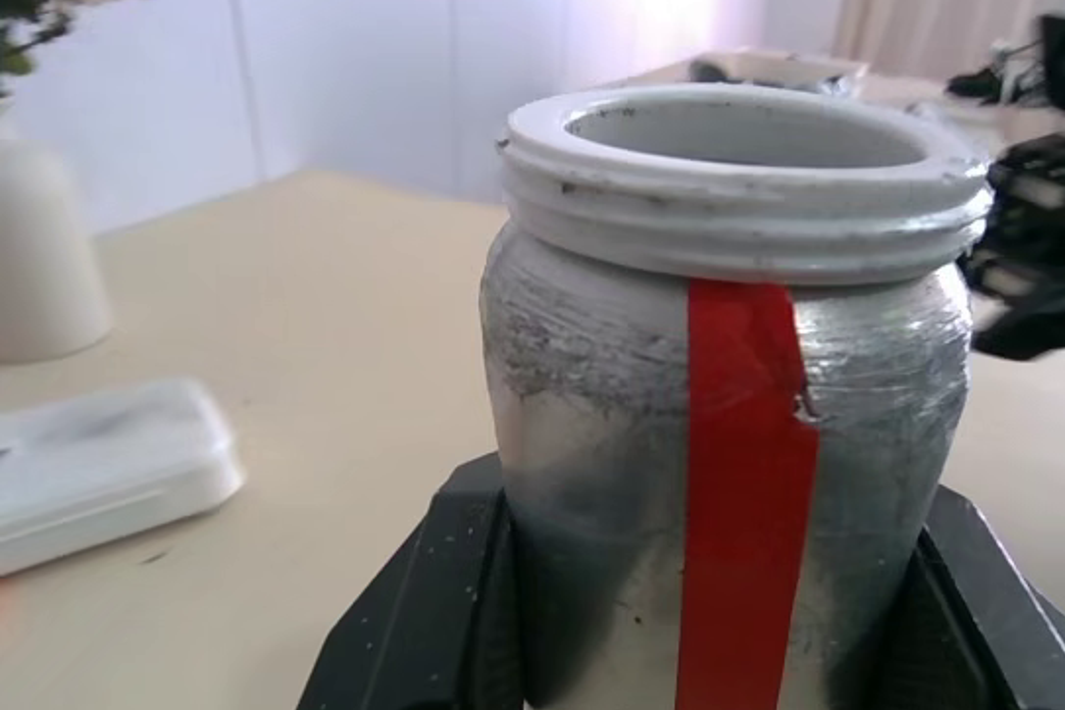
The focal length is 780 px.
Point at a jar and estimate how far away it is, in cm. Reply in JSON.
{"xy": [726, 540], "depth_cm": 6.2}
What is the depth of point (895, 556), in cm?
6.8
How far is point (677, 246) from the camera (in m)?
0.056
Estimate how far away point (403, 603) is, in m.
0.066
